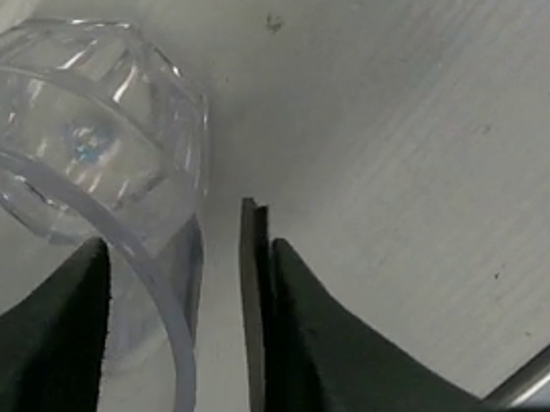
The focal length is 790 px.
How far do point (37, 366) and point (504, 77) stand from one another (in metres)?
0.138

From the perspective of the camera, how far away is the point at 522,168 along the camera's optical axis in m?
0.199

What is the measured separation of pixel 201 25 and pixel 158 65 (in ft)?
0.048

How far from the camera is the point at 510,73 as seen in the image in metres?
0.188

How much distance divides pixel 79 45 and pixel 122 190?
0.037 meters

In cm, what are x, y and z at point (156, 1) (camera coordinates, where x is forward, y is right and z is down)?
(18.5, -2.8, -4.9)

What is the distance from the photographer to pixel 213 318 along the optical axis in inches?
9.06

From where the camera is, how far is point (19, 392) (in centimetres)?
7.9

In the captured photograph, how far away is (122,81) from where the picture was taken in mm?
187

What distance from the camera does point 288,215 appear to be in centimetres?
21.1

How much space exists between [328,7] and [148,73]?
1.82 inches

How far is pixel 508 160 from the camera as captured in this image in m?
0.199

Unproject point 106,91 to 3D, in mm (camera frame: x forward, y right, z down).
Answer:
(185, -40, -27)

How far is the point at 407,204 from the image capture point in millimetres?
207

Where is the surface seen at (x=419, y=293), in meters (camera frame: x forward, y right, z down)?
(0.220, 0.039, 0.024)

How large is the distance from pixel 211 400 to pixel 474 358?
0.261 ft

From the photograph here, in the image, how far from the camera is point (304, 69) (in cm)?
19.1
